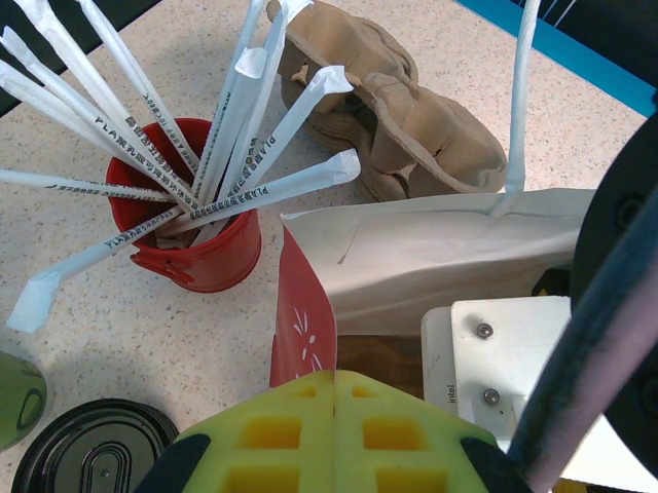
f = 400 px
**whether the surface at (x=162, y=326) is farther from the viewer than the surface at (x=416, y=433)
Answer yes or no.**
yes

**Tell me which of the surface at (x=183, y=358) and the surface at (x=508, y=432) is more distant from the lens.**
the surface at (x=183, y=358)

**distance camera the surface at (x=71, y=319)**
32.6 cm

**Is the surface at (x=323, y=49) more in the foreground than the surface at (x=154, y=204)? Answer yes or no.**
no

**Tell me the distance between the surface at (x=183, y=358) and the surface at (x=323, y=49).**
28.5 cm

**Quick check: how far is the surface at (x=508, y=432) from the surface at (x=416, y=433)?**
6.7 cm

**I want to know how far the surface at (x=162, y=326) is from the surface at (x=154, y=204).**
10.6 cm

